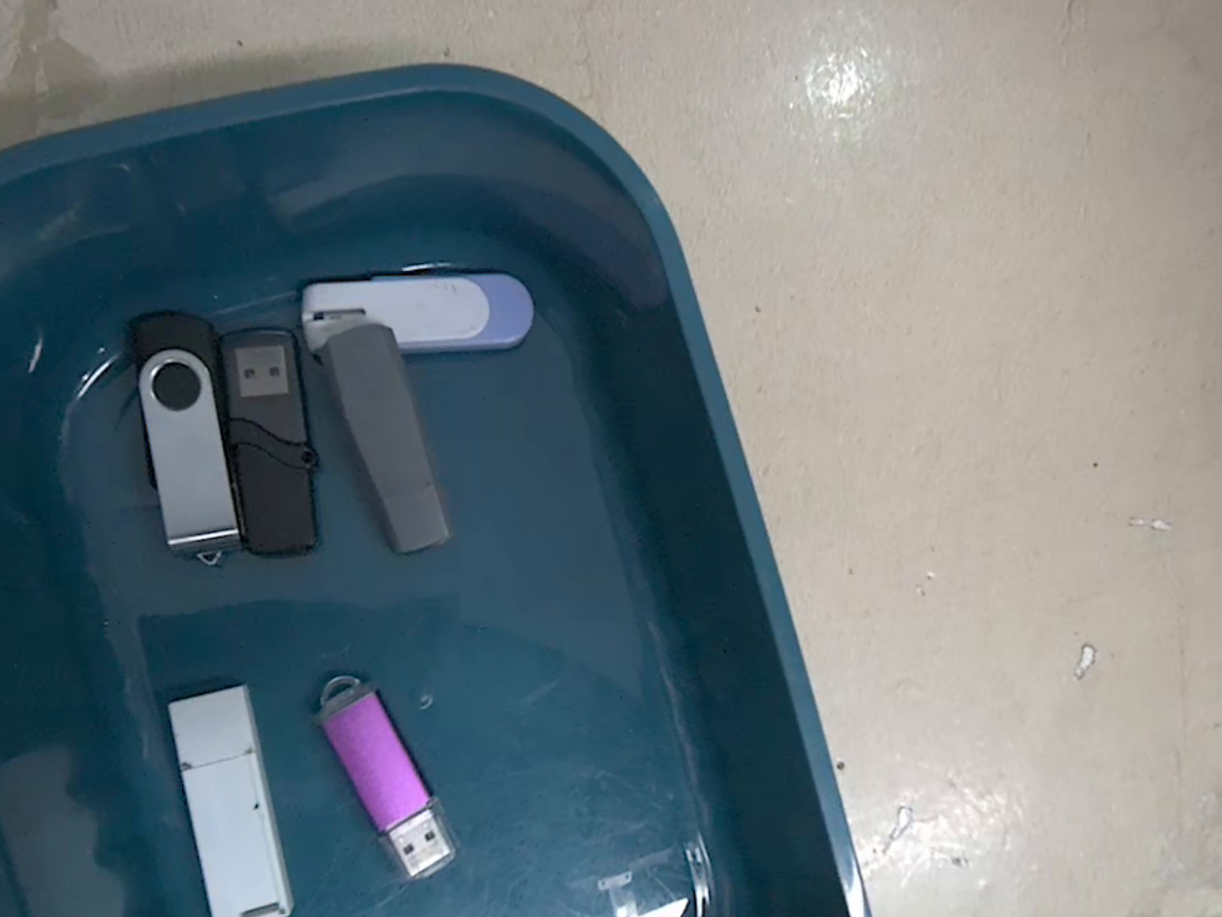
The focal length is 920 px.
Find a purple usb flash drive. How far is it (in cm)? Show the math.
Position in the image: (349, 706)
Edges: (332, 680), (434, 869)
Apparent size = sqrt((434 - 332)^2 + (869 - 680)^2) = 215 px
Real size ≈ 5.4 cm
Distance = focal length * real size / apparent size = 920 * 5.4 / 215 = 23.1 cm
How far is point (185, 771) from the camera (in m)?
0.227
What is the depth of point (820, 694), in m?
0.274
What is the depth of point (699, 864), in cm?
26.2
